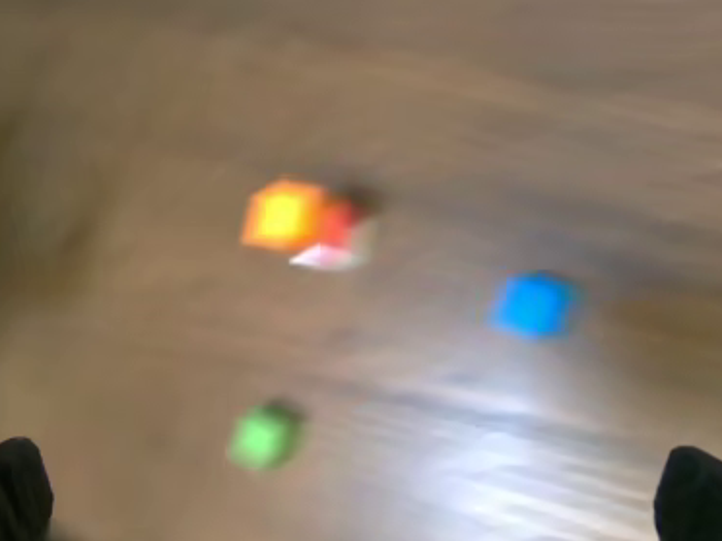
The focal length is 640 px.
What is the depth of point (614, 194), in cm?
32.9
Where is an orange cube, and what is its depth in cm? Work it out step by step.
Location: (288, 202)
Edge pixels: (277, 248), (291, 180)
Span in pixels = √((291 − 277)² + (248 − 180)²) = 69 px
True span ≈ 3.6 cm
Distance = focal length × true span / span in pixels = 640 × 3.6 / 69 = 33.4 cm
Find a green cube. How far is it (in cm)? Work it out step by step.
Location: (266, 431)
Edge pixels: (255, 468), (277, 403)
Span in pixels = √((277 − 255)² + (468 − 403)²) = 69 px
True span ≈ 4.0 cm
Distance = focal length × true span / span in pixels = 640 × 4.0 / 69 = 37.1 cm
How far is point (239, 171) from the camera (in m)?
0.42
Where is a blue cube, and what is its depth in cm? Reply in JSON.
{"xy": [534, 309], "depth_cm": 31.1}
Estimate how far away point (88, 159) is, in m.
0.48
